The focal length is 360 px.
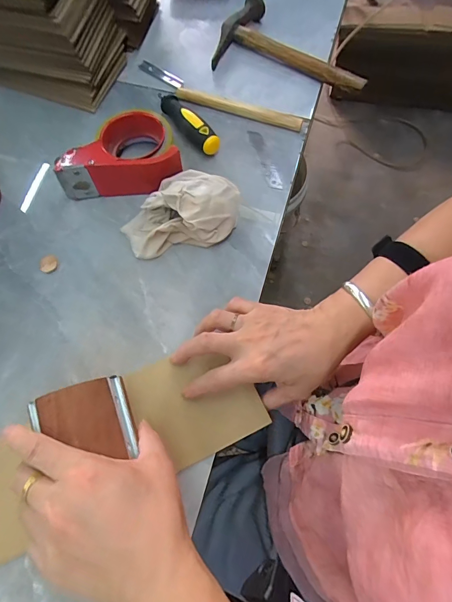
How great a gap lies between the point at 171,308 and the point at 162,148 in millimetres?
194

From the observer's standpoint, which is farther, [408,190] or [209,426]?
[408,190]

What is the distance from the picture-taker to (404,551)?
193mm

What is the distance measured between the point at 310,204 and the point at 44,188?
3.405 ft

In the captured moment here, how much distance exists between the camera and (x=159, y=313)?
41.8cm

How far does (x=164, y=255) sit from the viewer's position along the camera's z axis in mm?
439

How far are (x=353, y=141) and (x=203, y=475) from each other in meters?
1.528

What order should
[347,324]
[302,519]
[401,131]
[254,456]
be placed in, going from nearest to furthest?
[347,324], [302,519], [254,456], [401,131]

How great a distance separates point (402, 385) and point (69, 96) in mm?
558

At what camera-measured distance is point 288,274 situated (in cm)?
122.1

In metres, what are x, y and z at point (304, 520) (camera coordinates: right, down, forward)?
(0.078, 0.218, 0.361)

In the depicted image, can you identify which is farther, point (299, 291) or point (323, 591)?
point (299, 291)

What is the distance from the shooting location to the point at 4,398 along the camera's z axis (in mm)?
385

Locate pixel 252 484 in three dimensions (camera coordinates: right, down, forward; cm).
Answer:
(3.5, 24.2, 47.7)

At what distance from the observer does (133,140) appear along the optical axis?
0.483m

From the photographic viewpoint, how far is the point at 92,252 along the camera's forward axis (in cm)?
44.8

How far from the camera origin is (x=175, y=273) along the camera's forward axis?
0.434 meters

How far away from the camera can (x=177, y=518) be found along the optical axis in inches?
9.74

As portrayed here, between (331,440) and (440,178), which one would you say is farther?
(440,178)

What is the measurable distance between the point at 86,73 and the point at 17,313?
32.5cm

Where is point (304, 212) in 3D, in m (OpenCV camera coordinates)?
(0.284, -0.319, 1.314)

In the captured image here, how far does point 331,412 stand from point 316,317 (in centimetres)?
9.8

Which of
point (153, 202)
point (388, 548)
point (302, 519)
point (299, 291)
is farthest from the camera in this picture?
point (299, 291)
